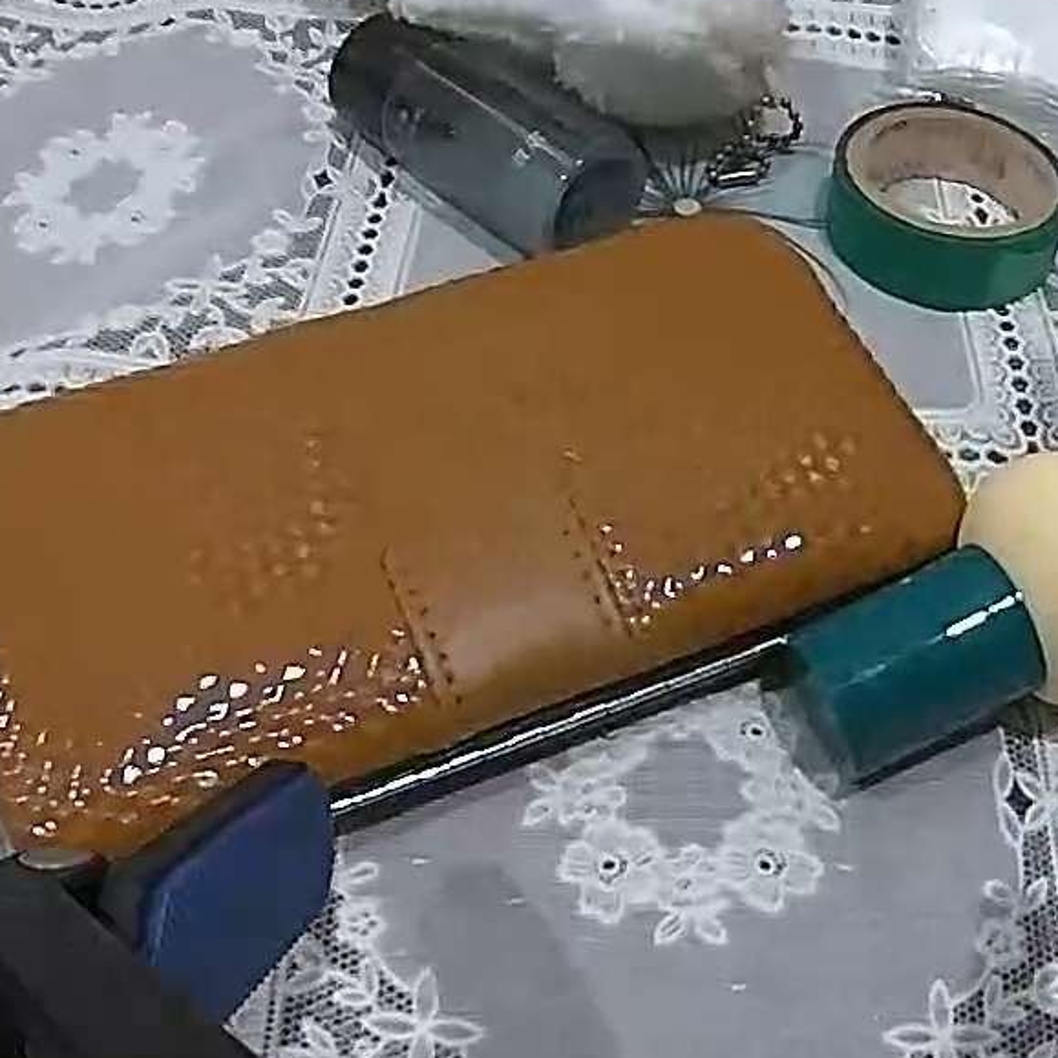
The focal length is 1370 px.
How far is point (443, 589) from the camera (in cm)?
18.0
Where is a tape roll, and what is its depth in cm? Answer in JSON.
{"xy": [945, 203], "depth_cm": 25.5}
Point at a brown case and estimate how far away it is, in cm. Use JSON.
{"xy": [424, 514], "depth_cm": 18.6}
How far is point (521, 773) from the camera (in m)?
0.181
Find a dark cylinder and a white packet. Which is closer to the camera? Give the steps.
Dark cylinder: pixel (479, 130), depth ≈ 24.8 cm
White packet: pixel (1018, 30), depth ≈ 27.8 cm
Depths: 24.8 < 27.8
Answer: dark cylinder
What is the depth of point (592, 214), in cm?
24.5
